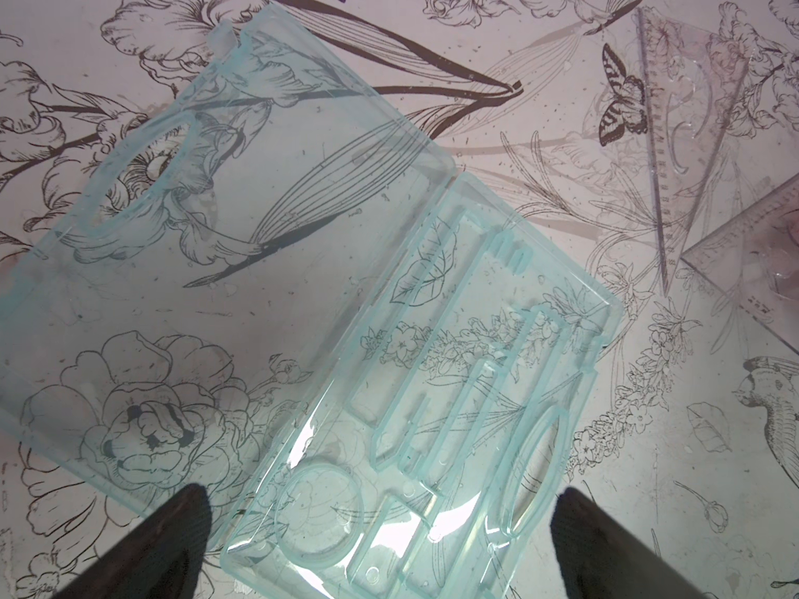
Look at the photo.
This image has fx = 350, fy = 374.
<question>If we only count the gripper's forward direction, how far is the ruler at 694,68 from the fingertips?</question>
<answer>31.5 cm</answer>
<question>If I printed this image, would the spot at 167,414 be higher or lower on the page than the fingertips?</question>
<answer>higher</answer>
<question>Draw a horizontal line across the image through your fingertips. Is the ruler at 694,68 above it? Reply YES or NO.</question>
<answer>YES</answer>
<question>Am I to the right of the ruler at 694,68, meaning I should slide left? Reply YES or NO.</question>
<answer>NO</answer>
